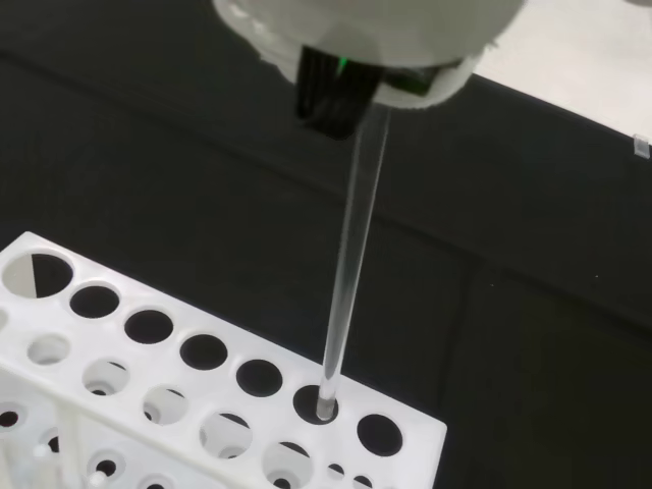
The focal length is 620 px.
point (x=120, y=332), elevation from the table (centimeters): 9
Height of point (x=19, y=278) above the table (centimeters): 7
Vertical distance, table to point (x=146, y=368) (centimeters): 9
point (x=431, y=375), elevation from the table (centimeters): 0
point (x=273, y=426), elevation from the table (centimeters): 9
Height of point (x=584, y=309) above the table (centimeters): 0
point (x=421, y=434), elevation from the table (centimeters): 9
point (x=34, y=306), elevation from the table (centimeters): 9
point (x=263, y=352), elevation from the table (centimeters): 9
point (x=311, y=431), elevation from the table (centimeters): 9
